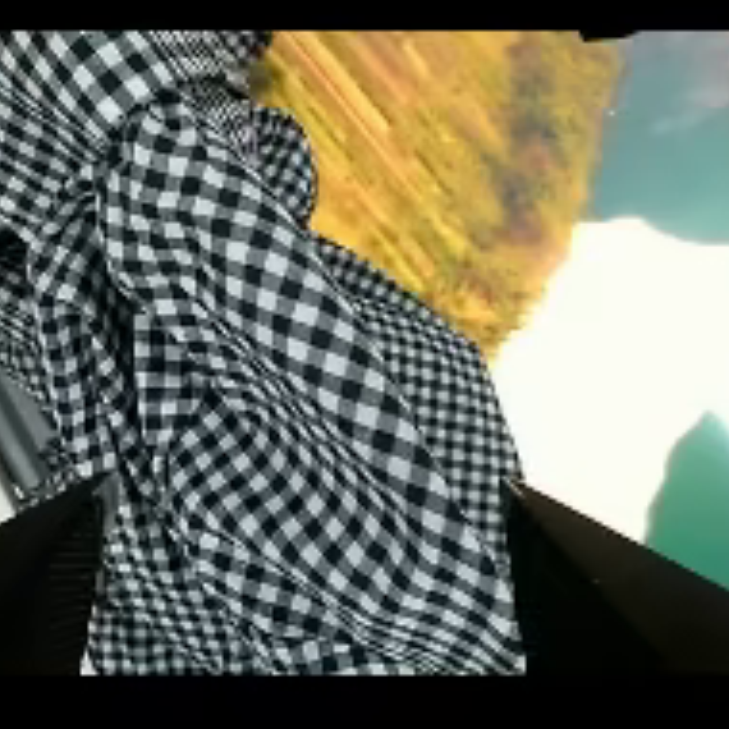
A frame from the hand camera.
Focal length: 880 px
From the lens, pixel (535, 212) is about 55.6 centimeters away.
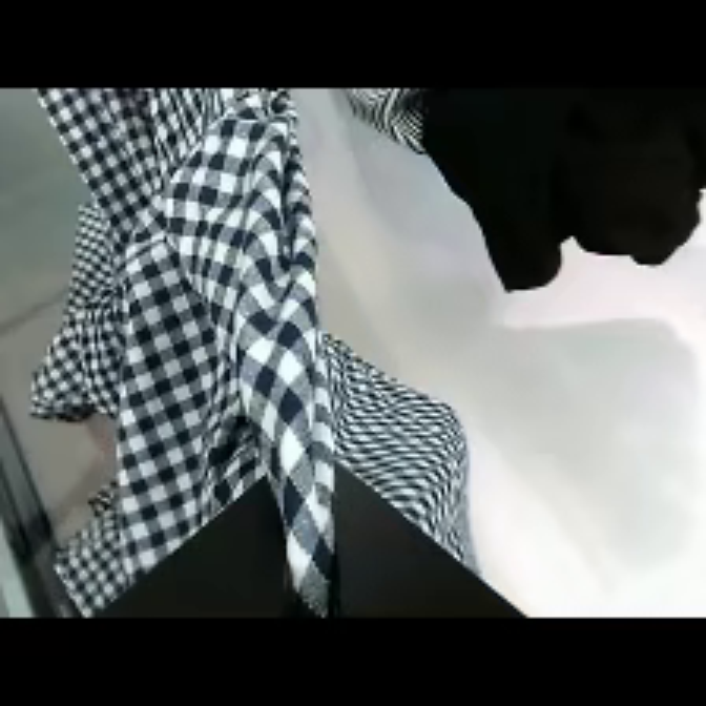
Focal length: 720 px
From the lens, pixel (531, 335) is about 54.5 centimeters away.
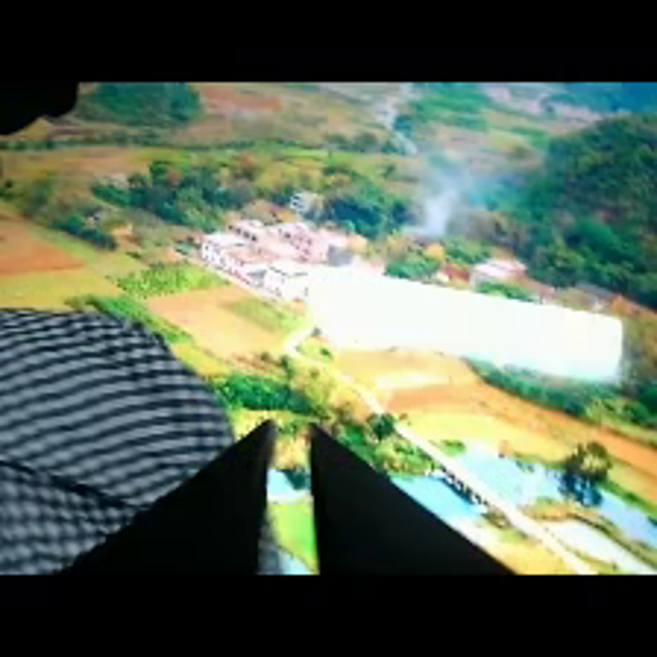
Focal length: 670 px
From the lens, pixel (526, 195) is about 51.8 centimeters away.
